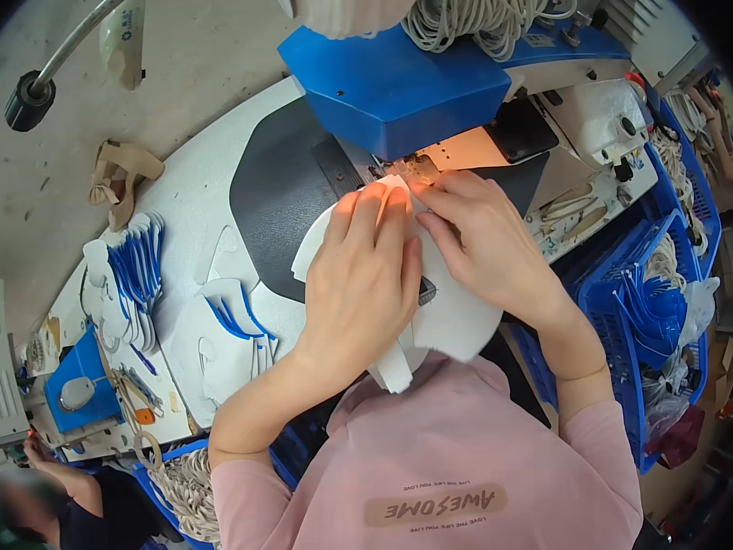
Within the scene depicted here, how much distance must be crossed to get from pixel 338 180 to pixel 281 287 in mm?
105

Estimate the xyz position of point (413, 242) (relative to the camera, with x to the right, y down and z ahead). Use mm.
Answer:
(36, -25, 213)

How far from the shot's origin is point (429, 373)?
1.328ft

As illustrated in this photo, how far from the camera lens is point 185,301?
16.63 inches

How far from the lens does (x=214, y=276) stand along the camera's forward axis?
428 mm

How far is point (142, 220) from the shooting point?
16.75 inches

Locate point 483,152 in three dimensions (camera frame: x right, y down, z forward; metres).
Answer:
(0.111, -0.115, 0.230)

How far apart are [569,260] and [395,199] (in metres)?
0.852

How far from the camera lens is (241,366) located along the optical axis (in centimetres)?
38.4

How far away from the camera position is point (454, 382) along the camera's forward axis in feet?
1.158

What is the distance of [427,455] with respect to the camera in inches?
8.56

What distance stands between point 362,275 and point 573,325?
0.607 ft

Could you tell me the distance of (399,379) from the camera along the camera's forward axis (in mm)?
231

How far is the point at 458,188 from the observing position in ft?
0.620

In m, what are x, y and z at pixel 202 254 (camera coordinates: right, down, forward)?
(-0.288, -0.039, 0.435)

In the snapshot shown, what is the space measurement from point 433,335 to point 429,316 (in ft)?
0.066
